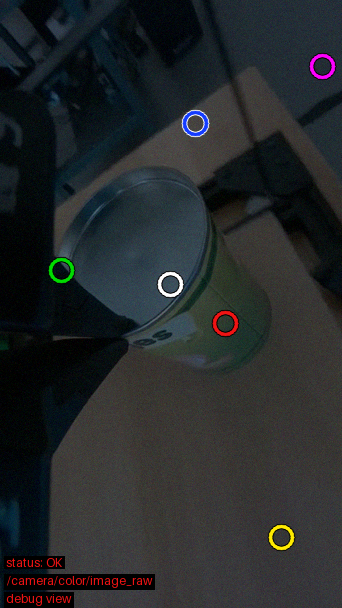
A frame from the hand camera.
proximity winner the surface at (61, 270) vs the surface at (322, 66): The surface at (61, 270).
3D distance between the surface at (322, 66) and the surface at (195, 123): 1428 mm.
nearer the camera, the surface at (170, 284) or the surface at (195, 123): The surface at (170, 284).
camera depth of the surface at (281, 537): 143 mm.
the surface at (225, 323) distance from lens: 127 mm.
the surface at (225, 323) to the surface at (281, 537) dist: 107 mm.
